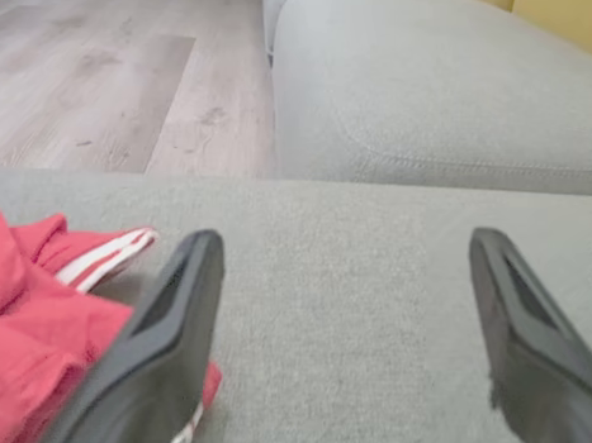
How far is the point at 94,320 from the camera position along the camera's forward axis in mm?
243

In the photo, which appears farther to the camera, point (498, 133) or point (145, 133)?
point (145, 133)

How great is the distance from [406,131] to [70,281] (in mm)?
442

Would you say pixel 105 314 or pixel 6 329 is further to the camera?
pixel 105 314

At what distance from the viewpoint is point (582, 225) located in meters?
0.40

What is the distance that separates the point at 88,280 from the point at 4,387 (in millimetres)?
88

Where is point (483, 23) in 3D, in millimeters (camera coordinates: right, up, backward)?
(362, 384, -1158)

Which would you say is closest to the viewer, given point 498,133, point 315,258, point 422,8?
point 315,258

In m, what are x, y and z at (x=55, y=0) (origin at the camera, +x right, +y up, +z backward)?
(-1.006, 0.931, -2.641)

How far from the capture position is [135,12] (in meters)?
2.58

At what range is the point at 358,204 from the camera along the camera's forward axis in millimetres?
410

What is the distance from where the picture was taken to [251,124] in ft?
5.12

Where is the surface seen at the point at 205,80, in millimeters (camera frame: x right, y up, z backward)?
(-263, 421, -1853)

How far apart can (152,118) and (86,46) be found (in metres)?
0.70

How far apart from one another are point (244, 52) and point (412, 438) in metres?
2.05

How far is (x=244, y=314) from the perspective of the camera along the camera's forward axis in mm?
291

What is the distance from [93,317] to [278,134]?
2.719 ft

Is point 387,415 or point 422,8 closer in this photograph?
point 387,415

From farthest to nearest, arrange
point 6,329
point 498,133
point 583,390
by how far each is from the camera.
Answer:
point 498,133 → point 6,329 → point 583,390

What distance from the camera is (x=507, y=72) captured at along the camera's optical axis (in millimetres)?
805

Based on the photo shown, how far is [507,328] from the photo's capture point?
0.08 m

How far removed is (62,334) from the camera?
21.9cm

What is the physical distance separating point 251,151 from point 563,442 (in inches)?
53.87
